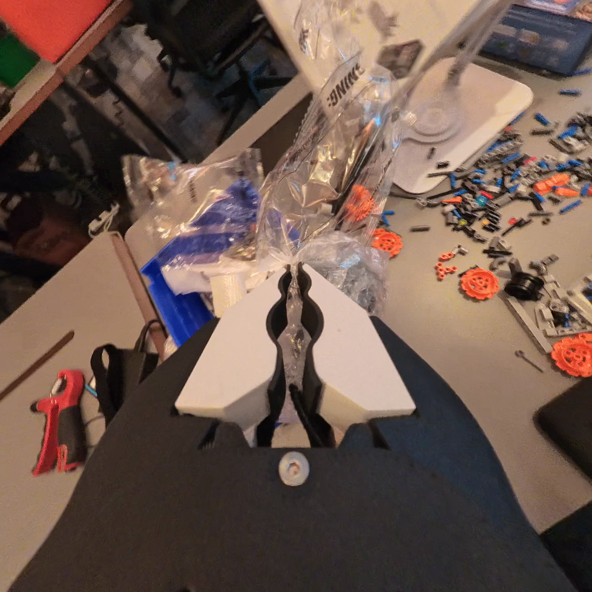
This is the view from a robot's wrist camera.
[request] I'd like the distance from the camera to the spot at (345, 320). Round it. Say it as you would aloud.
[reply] nine centimetres
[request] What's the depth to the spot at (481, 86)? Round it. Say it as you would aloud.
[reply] thirty-nine centimetres
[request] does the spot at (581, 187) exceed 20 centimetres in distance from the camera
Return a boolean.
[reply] true
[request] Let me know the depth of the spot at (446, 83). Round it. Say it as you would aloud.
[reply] forty centimetres
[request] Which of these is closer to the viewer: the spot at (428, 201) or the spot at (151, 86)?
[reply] the spot at (428, 201)
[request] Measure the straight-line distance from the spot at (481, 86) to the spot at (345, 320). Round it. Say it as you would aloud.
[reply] fifty-two centimetres
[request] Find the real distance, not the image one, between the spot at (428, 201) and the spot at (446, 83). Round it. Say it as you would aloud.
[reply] twenty-one centimetres
